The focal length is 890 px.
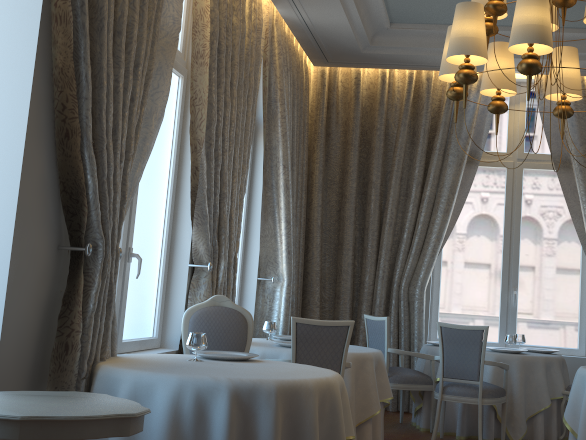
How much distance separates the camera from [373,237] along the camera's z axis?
10.5 m

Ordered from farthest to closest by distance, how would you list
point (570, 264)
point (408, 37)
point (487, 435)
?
1. point (570, 264)
2. point (408, 37)
3. point (487, 435)

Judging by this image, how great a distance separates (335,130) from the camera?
431 inches

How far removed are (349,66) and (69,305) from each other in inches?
258

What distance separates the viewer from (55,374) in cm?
480

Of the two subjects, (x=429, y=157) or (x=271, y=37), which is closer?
(x=271, y=37)

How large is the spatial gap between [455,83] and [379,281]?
16.8 ft

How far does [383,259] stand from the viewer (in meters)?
10.4

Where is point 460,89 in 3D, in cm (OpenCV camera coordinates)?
(110, -86, 575)

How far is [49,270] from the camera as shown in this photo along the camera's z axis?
4.92 metres

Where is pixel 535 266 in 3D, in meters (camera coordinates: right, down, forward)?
(4.65, 0.89, 16.82)

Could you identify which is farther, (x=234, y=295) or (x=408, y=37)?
(x=408, y=37)

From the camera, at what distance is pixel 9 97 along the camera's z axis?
459cm

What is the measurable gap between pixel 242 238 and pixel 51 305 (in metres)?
4.69

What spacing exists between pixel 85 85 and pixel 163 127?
2.68 m

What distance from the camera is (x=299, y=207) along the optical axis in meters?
10.2

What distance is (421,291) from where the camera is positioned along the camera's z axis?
10.2 m

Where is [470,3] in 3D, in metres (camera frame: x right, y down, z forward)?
(1.08, -1.32, 5.30)

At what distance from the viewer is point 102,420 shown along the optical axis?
360cm

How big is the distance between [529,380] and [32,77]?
5879mm

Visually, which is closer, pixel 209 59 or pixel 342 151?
pixel 209 59

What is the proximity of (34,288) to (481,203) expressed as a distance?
13353 mm

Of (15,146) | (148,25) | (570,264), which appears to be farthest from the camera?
(570,264)
